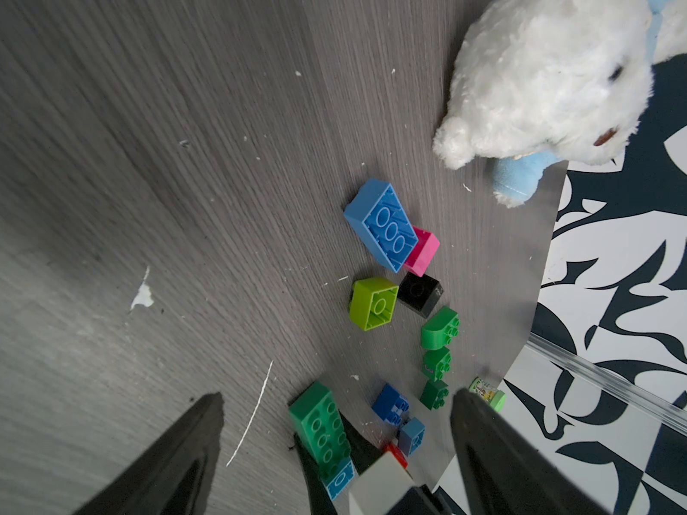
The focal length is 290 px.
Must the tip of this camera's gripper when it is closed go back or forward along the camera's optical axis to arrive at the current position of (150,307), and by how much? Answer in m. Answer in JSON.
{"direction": "forward", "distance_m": 0.038}

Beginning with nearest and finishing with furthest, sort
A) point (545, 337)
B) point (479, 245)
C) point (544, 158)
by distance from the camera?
point (544, 158) < point (479, 245) < point (545, 337)

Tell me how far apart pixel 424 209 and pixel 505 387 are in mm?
814

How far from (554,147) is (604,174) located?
1.523ft

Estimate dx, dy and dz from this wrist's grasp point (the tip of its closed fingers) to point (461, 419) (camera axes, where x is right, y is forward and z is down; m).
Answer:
(0.037, -0.010, -0.004)

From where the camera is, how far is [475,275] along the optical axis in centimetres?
40.3

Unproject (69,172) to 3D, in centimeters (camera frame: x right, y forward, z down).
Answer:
(-10.0, 10.0, -2.9)

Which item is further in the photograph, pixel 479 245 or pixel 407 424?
pixel 407 424

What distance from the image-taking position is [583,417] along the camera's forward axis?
2.559 ft

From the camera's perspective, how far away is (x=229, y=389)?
0.184 meters

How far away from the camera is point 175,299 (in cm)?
14.2

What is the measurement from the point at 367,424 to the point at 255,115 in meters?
0.323

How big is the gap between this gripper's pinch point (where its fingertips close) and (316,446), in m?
0.162

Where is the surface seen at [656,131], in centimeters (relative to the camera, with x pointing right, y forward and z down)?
(48.4, 45.6, -18.3)

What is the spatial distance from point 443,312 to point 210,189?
12.08 inches

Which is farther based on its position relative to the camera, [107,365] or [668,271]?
[668,271]

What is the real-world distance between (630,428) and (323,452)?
3.007 feet

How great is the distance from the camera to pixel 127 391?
5.58 inches

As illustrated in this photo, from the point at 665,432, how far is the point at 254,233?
1.073 metres

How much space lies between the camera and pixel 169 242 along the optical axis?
13.0cm

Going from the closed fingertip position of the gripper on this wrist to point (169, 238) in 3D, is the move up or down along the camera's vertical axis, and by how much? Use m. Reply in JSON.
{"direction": "up", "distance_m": 0.056}

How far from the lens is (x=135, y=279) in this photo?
12.6cm

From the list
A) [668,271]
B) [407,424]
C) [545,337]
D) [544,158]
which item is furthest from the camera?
[545,337]

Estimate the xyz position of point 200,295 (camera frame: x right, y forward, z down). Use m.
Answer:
(-0.075, 0.150, 0.018)

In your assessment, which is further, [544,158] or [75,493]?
[544,158]

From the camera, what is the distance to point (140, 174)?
4.49 inches

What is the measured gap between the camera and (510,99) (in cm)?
17.9
